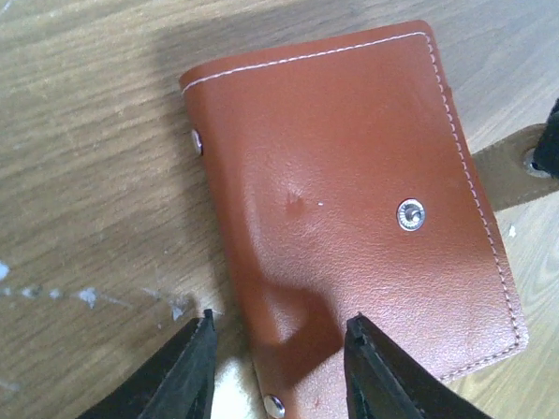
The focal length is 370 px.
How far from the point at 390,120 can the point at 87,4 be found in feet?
0.269

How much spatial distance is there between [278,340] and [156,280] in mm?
34

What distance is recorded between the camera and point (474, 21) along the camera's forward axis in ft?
0.575

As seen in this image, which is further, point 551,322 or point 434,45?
point 551,322

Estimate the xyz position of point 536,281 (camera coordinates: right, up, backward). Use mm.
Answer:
(145, -40, -206)

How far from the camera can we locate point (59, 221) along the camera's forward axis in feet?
0.264

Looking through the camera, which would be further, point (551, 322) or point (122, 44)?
point (551, 322)

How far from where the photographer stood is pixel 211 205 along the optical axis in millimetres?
100

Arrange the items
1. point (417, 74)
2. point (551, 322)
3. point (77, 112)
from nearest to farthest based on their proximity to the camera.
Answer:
point (77, 112)
point (417, 74)
point (551, 322)

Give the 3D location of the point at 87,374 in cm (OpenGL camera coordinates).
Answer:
(-4.4, -3.8, -8.3)

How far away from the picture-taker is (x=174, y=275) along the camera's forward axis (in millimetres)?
94

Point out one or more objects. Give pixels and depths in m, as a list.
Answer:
- card holder (352, 195): 0.100 m

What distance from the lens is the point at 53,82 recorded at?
0.263ft

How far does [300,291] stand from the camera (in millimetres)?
95

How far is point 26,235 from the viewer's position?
0.253ft

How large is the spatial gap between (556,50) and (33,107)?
280 millimetres

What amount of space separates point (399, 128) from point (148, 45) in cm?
7.1

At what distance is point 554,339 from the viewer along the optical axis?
21.7cm
